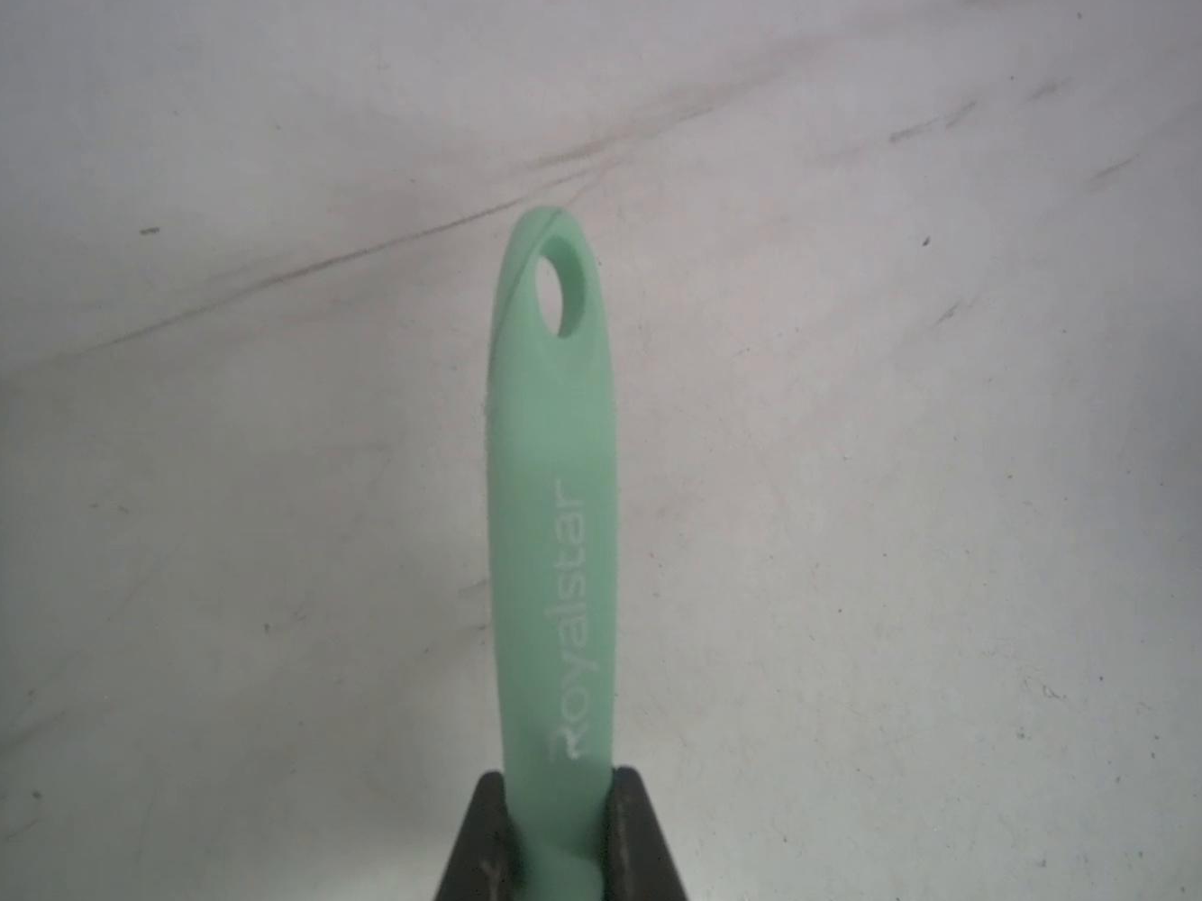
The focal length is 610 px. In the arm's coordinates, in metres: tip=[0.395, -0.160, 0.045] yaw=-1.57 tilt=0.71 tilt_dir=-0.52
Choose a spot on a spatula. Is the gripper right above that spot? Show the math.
Spatula: pixel (551, 517)
Where the gripper would land: (498, 737)
Gap right in the picture ≈ -0.011 m (measured in the arm's xy plane; from this camera angle, the point appears right of the landing spot)
Gap up in the picture ≈ 0.040 m
Picture right, in the arm's axes = (cos(yaw), sin(yaw)) = (cos(-1.57), sin(-1.57)) = (0.001, -1.000)
Picture up, in the arm's axes = (-sin(yaw), cos(yaw)) = (1.000, 0.001)
Move = gap right · picture right + gap up · picture up = -0.011 · (0.001, -1.000) + 0.040 · (1.000, 0.001) = (0.040, 0.011) m
Target = tip + move = (0.395, -0.160) + (0.040, 0.011) = (0.435, -0.149) m
Distance to move = √(0.040² + 0.011²) = 0.041 m
Lined up (within 0.02 m)? 0.041 ≥ 0.02, so no
